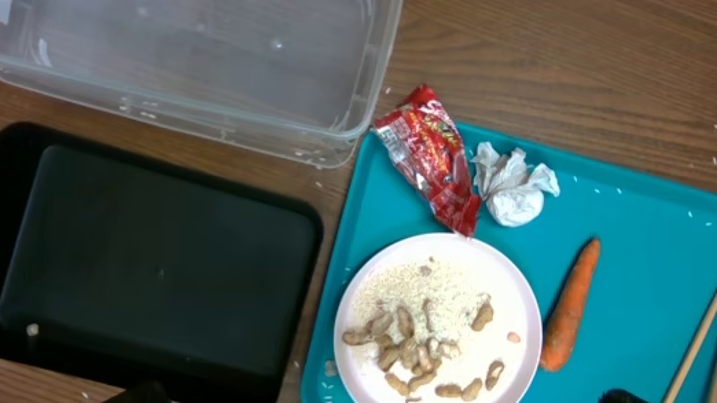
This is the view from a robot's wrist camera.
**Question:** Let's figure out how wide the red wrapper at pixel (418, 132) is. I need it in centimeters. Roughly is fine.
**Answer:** 5 cm

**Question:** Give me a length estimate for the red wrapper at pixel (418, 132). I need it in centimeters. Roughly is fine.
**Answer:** 12 cm

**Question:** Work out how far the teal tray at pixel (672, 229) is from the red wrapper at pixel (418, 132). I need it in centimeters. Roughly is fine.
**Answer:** 27 cm

